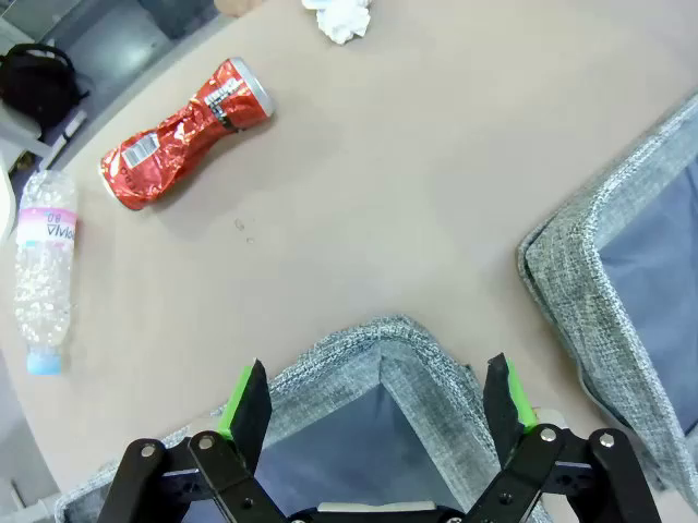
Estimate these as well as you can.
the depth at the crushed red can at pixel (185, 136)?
around 9.1 inches
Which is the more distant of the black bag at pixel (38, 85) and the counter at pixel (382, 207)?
the black bag
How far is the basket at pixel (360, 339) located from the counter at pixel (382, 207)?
around 4.1 inches
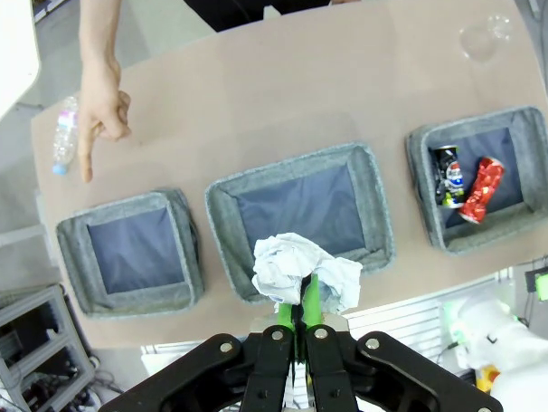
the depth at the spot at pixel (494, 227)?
around 20.9 inches
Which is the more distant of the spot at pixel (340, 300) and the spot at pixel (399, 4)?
the spot at pixel (399, 4)
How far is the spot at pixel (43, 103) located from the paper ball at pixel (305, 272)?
around 83.4 inches
